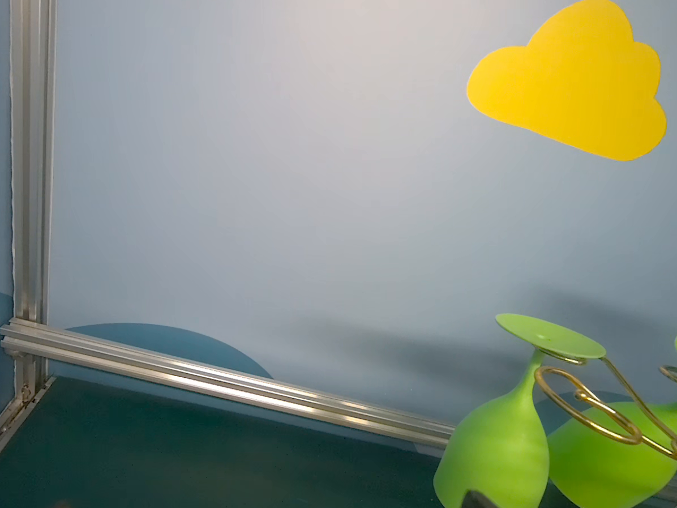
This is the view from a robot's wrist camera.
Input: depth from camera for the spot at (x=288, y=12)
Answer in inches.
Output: About 17.1 inches.
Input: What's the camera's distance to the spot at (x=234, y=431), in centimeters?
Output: About 53.1 centimeters.
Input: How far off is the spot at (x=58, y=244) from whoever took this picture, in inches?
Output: About 18.0 inches.
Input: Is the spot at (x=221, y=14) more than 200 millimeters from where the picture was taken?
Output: Yes.
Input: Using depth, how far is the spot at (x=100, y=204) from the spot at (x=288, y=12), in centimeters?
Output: About 30.9 centimeters.
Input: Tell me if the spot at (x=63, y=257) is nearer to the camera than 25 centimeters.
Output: No.
